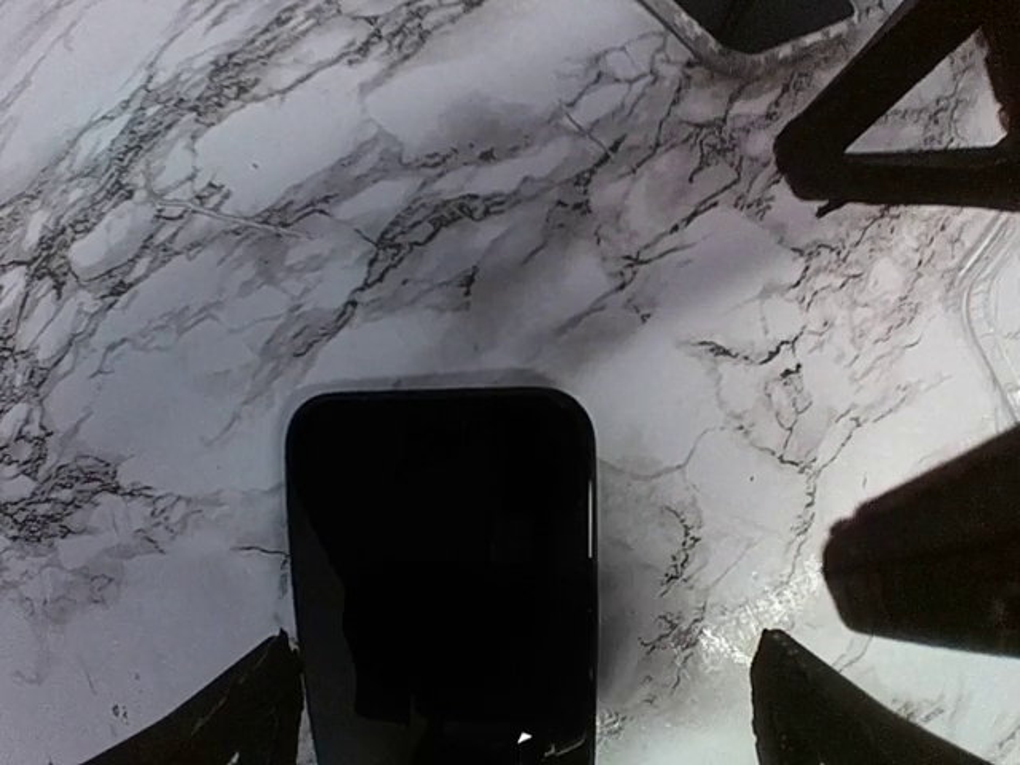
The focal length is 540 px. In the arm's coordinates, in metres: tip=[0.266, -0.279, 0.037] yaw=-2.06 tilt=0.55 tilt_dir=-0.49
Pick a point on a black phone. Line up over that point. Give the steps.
Black phone: at (440, 506)
Going straight down, the gripper lands at: (525, 638)
Error right in the image ≈ -0.019 m
Error up in the image ≈ 0.031 m
Image right, in the arm's axes = (cos(yaw), sin(yaw)) = (cos(-2.06), sin(-2.06)) = (-0.470, -0.883)
Image up, in the arm's axes = (-sin(yaw), cos(yaw)) = (0.883, -0.470)
Move = error right * image right + error up * image up = -0.019 * (-0.470, -0.883) + 0.031 * (0.883, -0.470) = (0.036, 0.002) m
New position = tip + move = (0.266, -0.279) + (0.036, 0.002) = (0.302, -0.277) m
Length of the move = sqrt(0.036^2 + 0.002^2) = 0.036 m
Already lined up (within 0.02 m)? 0.036 >= 0.02, so no
